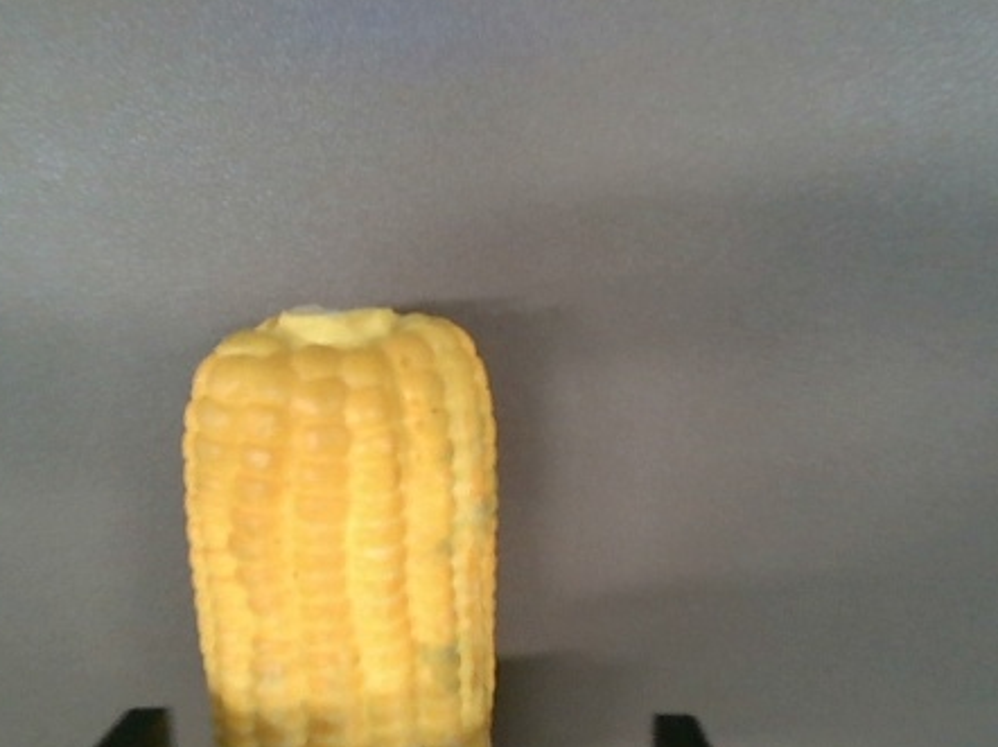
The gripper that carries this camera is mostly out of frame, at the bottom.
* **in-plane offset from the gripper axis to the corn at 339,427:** left by 0.9 cm, then up by 6.3 cm
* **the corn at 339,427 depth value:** 12.1 cm
